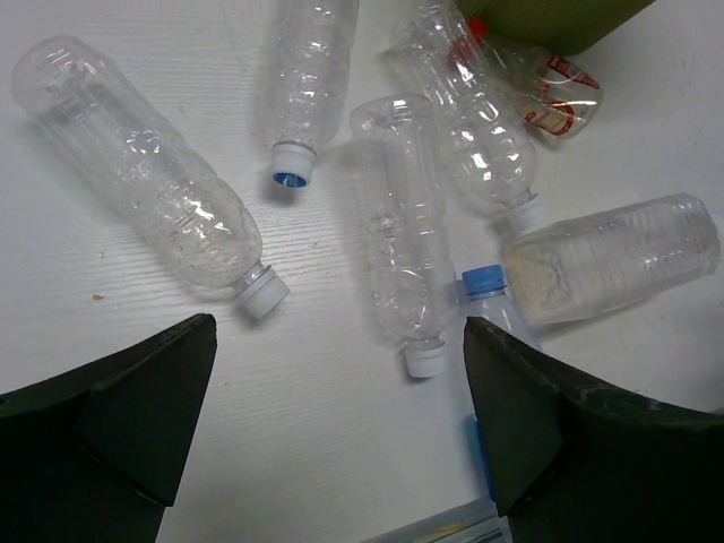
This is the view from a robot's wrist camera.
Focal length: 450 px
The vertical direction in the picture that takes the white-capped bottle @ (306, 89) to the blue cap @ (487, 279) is down.
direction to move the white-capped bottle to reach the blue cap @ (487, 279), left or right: right
